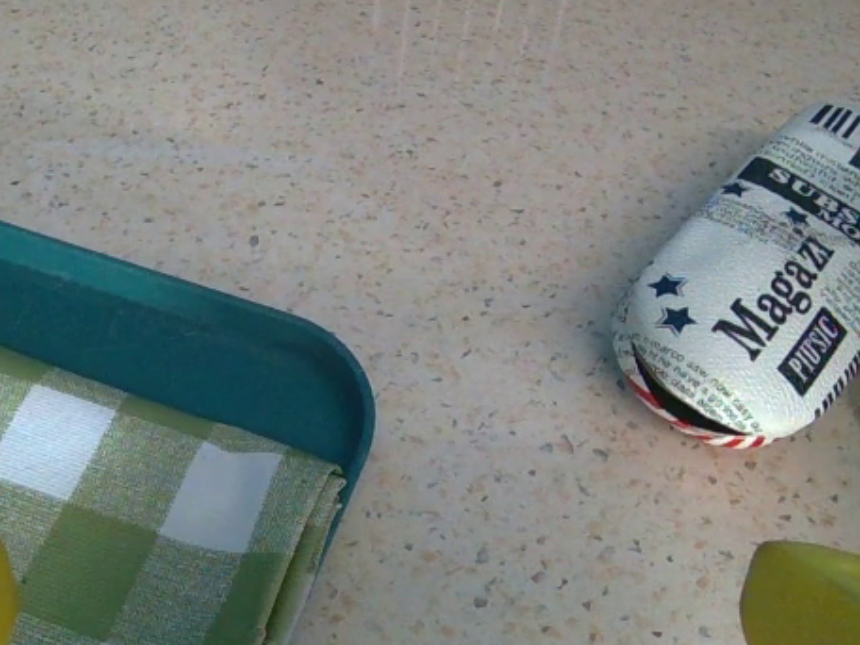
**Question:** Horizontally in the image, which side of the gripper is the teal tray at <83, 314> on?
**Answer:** Left

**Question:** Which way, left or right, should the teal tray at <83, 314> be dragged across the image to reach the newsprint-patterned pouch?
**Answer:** Right

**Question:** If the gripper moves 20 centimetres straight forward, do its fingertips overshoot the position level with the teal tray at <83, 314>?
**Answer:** Yep

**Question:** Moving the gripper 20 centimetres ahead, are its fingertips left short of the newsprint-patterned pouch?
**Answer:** Nope

